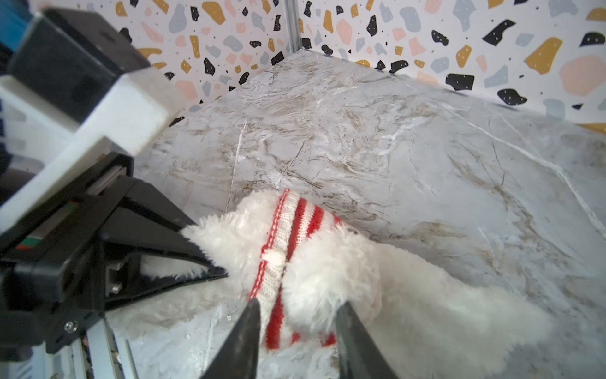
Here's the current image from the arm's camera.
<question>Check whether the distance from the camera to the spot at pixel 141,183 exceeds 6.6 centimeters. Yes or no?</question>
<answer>Yes.</answer>
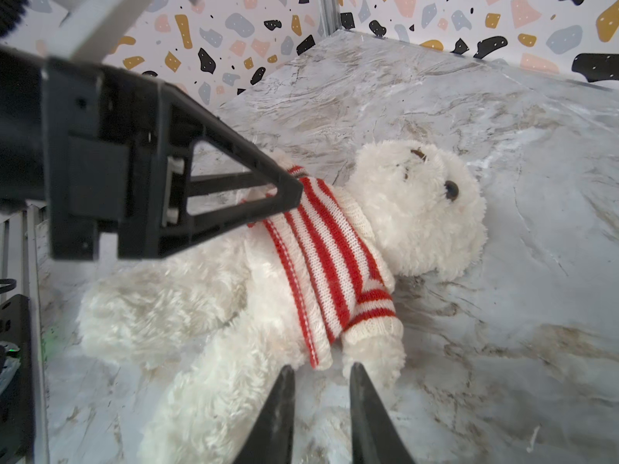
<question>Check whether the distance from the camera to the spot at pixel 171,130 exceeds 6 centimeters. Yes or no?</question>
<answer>Yes.</answer>
